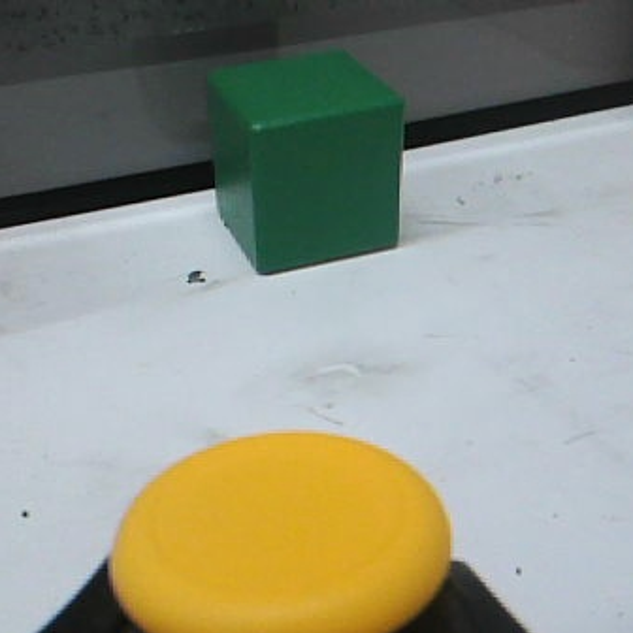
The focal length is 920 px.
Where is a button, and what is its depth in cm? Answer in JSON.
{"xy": [274, 554], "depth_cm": 10.0}
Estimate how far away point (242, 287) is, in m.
0.282
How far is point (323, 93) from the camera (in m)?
0.273
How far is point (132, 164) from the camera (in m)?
0.324
